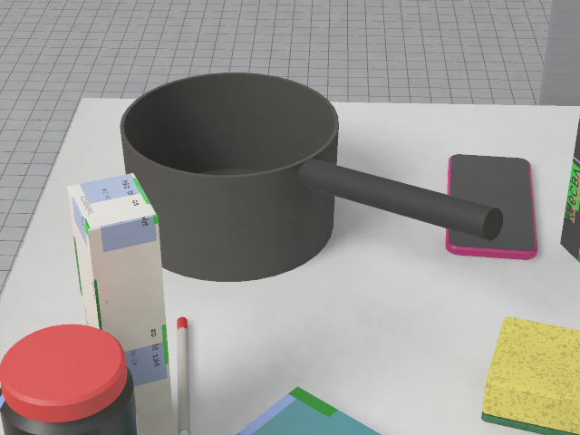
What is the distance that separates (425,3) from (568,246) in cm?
284.7

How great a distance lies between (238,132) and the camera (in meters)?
1.004

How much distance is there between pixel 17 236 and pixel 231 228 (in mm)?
1805

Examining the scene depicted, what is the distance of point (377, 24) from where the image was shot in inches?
139.28

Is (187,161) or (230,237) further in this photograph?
(187,161)

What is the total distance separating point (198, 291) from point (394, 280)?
15.0cm

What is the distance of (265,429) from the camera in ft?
2.347

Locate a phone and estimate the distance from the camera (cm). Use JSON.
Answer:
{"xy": [502, 192], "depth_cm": 98.1}

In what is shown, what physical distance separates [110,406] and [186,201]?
10.83 inches

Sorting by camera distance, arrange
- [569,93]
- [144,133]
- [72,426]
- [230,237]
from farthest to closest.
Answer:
[569,93] → [144,133] → [230,237] → [72,426]

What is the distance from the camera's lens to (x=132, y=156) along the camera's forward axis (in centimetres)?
87.0

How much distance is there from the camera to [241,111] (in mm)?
993

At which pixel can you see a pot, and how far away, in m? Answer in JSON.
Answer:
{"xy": [264, 204], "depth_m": 0.855}

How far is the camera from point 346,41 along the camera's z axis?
11.268 ft

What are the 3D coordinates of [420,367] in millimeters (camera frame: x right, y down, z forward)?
(91, 104, 806)

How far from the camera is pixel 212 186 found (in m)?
0.840

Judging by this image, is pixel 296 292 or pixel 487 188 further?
pixel 487 188

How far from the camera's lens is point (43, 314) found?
33.71 inches

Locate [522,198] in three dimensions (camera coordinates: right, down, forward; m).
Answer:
(0.194, -0.016, 0.974)
